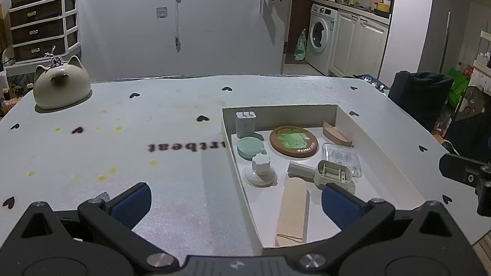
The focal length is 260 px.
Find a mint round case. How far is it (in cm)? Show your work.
Pixel: (249, 147)
Edges: (237, 152), (264, 143)
Size in the image = sqrt((264 - 237)^2 + (152 - 143)^2) = 28 px
Physical size: about 5.3 cm
Distance = focal length * physical size / size in the image = 260 * 5.3 / 28 = 49.2 cm
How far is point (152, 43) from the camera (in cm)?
125.7
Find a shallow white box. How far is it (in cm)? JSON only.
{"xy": [371, 161], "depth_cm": 44.5}
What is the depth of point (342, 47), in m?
2.511
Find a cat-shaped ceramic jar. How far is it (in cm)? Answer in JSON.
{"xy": [61, 87], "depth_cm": 55.6}
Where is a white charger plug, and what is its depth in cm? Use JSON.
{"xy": [245, 122], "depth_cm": 49.7}
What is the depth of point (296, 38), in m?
3.375
